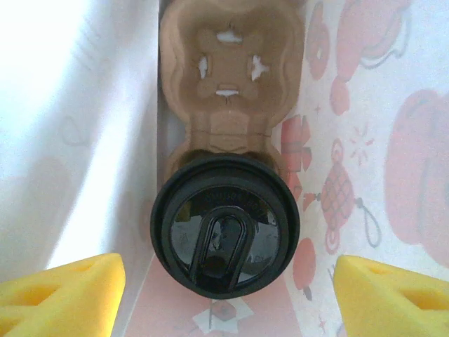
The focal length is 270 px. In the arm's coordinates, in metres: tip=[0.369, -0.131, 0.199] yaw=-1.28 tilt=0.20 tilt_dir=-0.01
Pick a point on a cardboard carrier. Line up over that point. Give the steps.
Cardboard carrier: at (231, 78)
Spot straight below the gripper: (222, 207)
Error right in the image ≈ 0.013 m
Error up in the image ≈ 0.068 m
Image right, in the arm's axes = (cos(yaw), sin(yaw)) = (cos(-1.28), sin(-1.28)) = (0.287, -0.958)
Image up, in the arm's axes = (-sin(yaw), cos(yaw)) = (0.958, 0.287)
Move = error right × image right + error up × image up = 0.013 × (0.287, -0.958) + 0.068 × (0.958, 0.287) = (0.069, 0.007) m
Target = tip + move = (0.369, -0.131) + (0.069, 0.007) = (0.438, -0.124) m
Length of the move = √(0.069² + 0.007²) = 0.069 m
Lined up before the move (within 0.02 m)? 0.069 ≥ 0.02, so no
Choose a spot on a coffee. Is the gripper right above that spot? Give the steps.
Coffee: at (224, 235)
Spot straight below the gripper: (222, 207)
Error right in the image ≈ 0.001 m
Error up in the image ≈ -0.018 m
Image right, in the arm's axes = (cos(yaw), sin(yaw)) = (cos(-1.28), sin(-1.28)) = (0.287, -0.958)
Image up, in the arm's axes = (-sin(yaw), cos(yaw)) = (0.958, 0.287)
Move = error right × image right + error up × image up = 0.001 × (0.287, -0.958) + (-0.018) × (0.958, 0.287) = (-0.017, -0.006) m
Target = tip + move = (0.369, -0.131) + (-0.017, -0.006) = (0.352, -0.137) m
Length of the move = √((-0.017)² + (-0.006)²) = 0.018 m
Lined up (within 0.02 m)? 0.018 < 0.02, so yes
